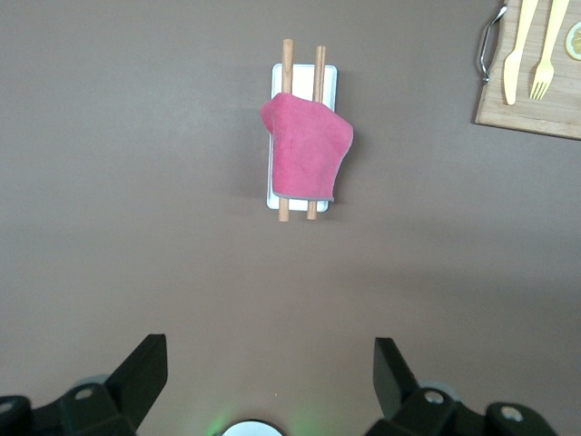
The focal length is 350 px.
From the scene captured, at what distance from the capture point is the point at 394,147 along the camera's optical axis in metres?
0.598

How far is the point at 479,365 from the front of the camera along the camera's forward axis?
65.0cm

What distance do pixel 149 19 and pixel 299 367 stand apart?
2.226 ft

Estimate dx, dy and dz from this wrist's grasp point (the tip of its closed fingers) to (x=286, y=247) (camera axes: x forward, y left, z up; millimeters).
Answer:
(475, 2, 16)

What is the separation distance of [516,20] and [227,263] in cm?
61.9

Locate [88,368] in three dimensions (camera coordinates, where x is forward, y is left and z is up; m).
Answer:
(0.707, 0.416, -0.297)

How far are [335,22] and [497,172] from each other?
368 millimetres

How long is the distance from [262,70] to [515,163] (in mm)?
454

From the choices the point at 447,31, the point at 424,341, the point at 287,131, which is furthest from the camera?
the point at 424,341

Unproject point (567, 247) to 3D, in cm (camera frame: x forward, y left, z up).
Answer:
(60.5, -47.6, -4.5)

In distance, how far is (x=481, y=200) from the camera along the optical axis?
23.69 inches

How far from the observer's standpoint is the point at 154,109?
615mm

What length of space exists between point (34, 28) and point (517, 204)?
88.8 cm

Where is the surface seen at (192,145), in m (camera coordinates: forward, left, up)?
(0.621, 0.179, 0.134)

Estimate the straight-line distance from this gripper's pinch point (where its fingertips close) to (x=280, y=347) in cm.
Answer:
53.8

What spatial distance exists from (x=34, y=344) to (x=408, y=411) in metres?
0.847

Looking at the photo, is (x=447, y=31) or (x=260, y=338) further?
(x=260, y=338)

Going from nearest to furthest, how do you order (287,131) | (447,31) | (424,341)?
1. (287,131)
2. (447,31)
3. (424,341)

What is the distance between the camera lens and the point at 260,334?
67.0 cm

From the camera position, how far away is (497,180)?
1.951 feet

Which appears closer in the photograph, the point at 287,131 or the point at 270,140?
the point at 287,131

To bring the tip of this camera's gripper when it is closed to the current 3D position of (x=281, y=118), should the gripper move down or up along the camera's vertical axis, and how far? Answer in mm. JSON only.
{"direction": "up", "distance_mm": 200}

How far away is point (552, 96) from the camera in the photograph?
1.820 ft

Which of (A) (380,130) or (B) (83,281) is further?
(B) (83,281)

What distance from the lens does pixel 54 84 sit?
2.030ft

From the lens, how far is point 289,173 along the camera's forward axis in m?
0.482

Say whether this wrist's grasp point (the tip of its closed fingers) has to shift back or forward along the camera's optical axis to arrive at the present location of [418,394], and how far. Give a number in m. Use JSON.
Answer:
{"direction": "back", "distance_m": 0.060}
